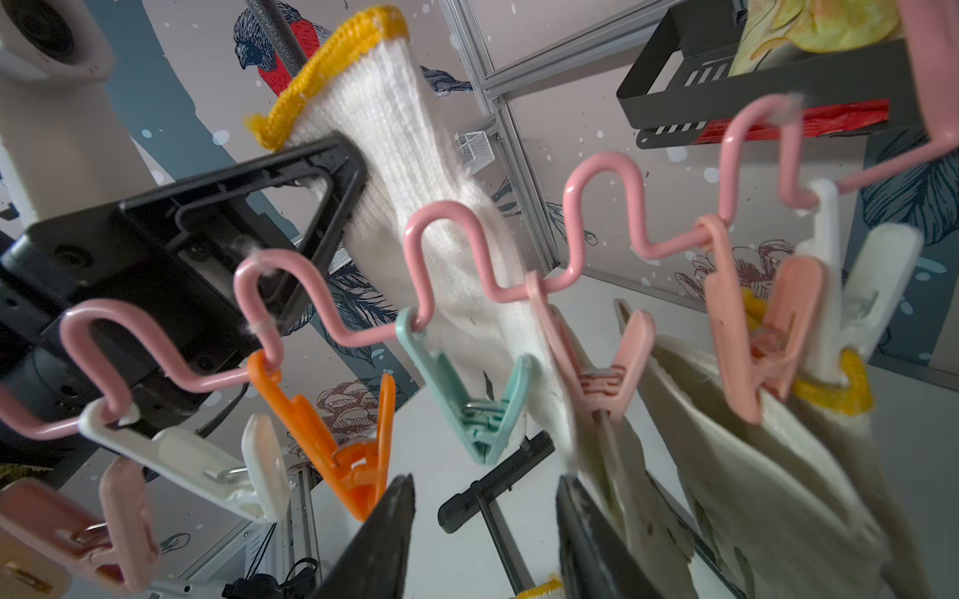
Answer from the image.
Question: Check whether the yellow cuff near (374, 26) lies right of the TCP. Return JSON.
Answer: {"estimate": false}

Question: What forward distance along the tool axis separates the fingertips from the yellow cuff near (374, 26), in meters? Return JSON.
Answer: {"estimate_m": 0.053}

